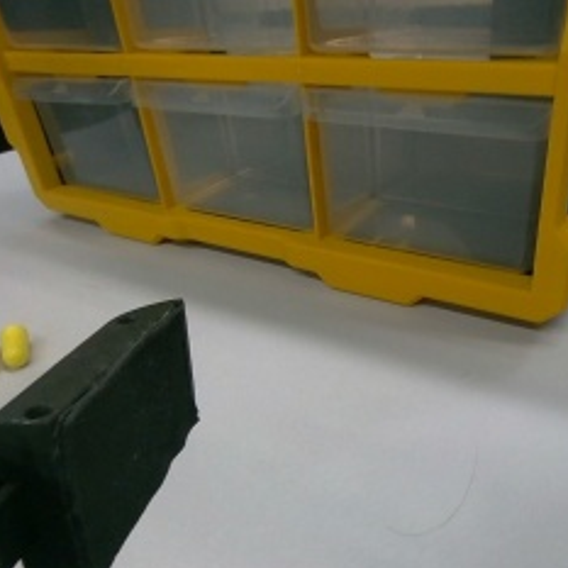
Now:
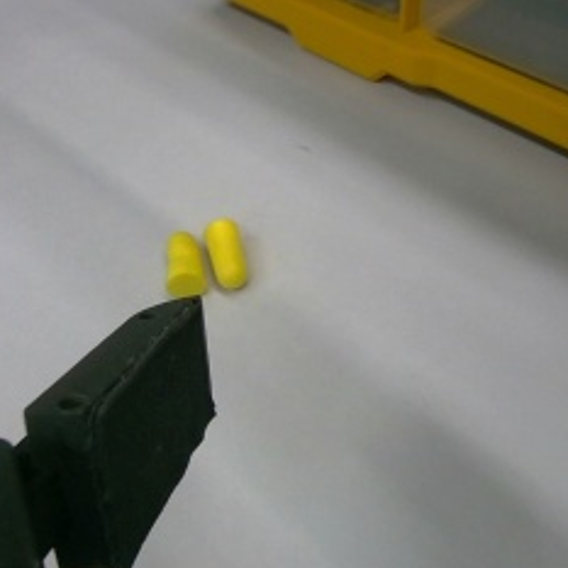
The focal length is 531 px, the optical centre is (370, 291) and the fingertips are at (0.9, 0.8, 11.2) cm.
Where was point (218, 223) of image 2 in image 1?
[11, 327]
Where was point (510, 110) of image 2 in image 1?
[234, 242]
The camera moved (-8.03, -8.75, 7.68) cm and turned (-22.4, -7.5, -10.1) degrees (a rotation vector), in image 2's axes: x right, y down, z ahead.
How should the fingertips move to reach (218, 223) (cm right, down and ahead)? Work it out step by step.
In image 1: (11, 327)
Lens distortion: small
Without the rotation = (11, 327) rotated by (22.4, 7.5, 10.1) degrees = (101, 60)
Shift in y = 60 - 223 = -163 px
Pixels from centre = 60 - 291 = -231 px
Depth = (focal length · move down - pixels from centre · move ahead) / shift = (531 · (-8.75) - (-231) · 7.68) / (-163) = (-4646.25 - (-1774.08)) / (-163) = -2872.17 / (-163) = 17.6 cm
Right of the camera = (x - centre x) · depth / focal length = (218 - 370) · 17.6 / 531 = -5.0 cm
Down from the camera = (y - centre y) · depth / focal length = (223 - 291) · 17.6 / 531 = -2.3 cm
Offset = (right, down, depth) - fingertips = (-5.0, -2.3, 17.6) - (0.9, 0.8, 11.2) = (-5.9, -3.1, 6.4) cm
If I closed now, would that point be between the fingertips? no
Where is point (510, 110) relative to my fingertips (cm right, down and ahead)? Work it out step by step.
In image 1: (234, 242)
Lens distortion: small
Without the rotation = (234, 242) rotated by (22.4, 7.5, 10.1) degrees = (325, -3)
Shift in x = 325 - 510 = -185 px
Pixels from centre = 325 - 370 = -45 px
Depth = (focal length · move right - pixels from centre · move ahead) / shift = (531 · (-8.03) - (-45) · 7.68) / (-185) = (-4263.93 - (-345.6)) / (-185) = -3918.33 / (-185) = 21.2 cm
Right of the camera = (x - centre x) · depth / focal length = (510 - 370) · 21.2 / 531 = 5.6 cm
Down from the camera = (y - centre y) · depth / focal length = (110 - 291) · 21.2 / 531 = -7.2 cm
Offset = (right, down, depth) - fingertips = (5.6, -7.2, 21.2) - (0.9, 0.8, 11.2) = (4.7, -8.0, 10.0) cm
If I closed now, would that point be between the fingertips? no
